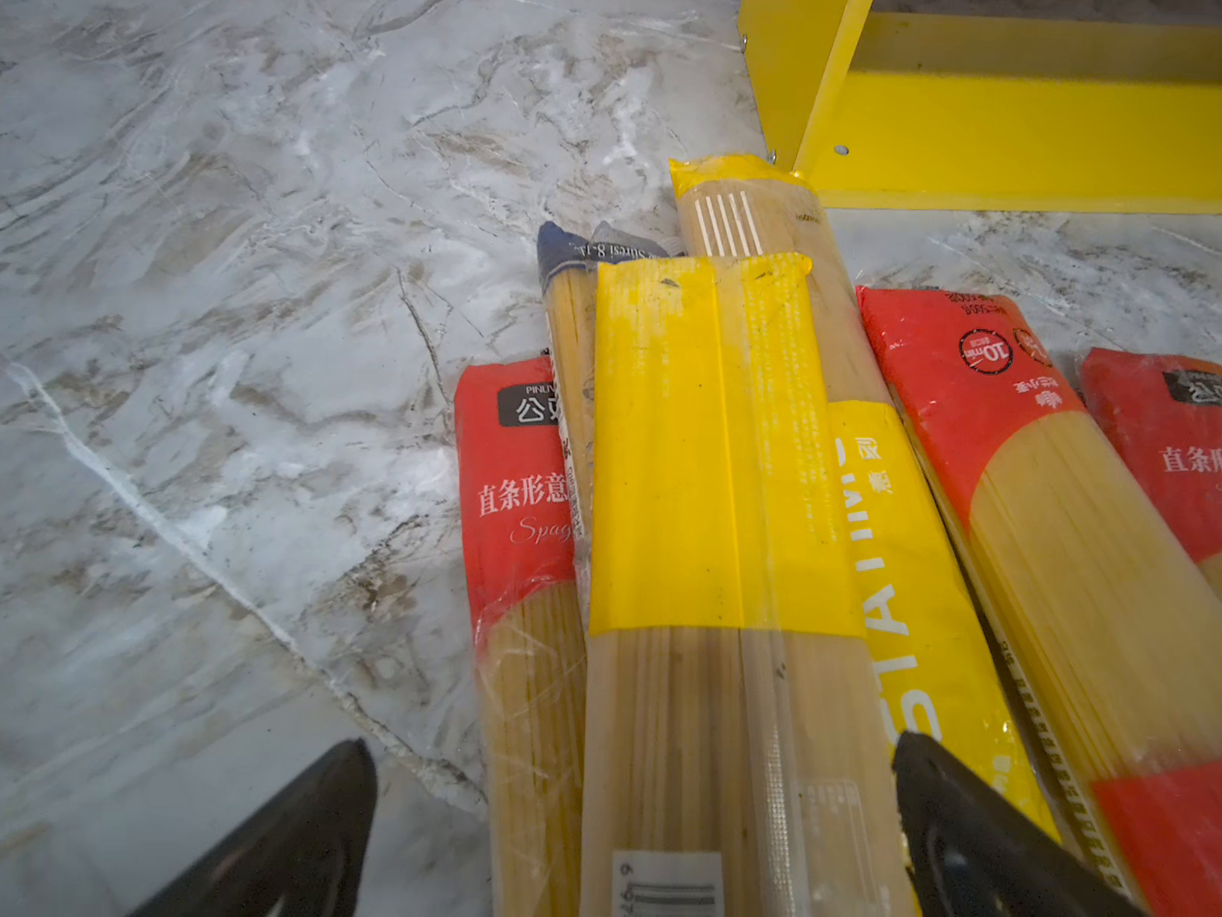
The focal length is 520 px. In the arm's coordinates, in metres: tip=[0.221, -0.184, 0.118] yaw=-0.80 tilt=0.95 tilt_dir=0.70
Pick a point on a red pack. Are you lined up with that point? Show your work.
Red pack: pixel (515, 492)
Spot straight below the gripper: (618, 778)
Error right in the image ≈ -0.038 m
Error up in the image ≈ 0.090 m
Image right, in the arm's axes = (cos(yaw), sin(yaw)) = (cos(-0.80), sin(-0.80)) = (0.697, -0.717)
Image up, in the arm's axes = (-sin(yaw), cos(yaw)) = (0.717, 0.697)
Move = error right × image right + error up × image up = -0.038 × (0.697, -0.717) + 0.090 × (0.717, 0.697) = (0.038, 0.090) m
Target = tip + move = (0.221, -0.184) + (0.038, 0.090) = (0.259, -0.094) m
Length of the move = √(0.038² + 0.090²) = 0.098 m
Lined up (within 0.02 m)? 0.098 ≥ 0.02, so no
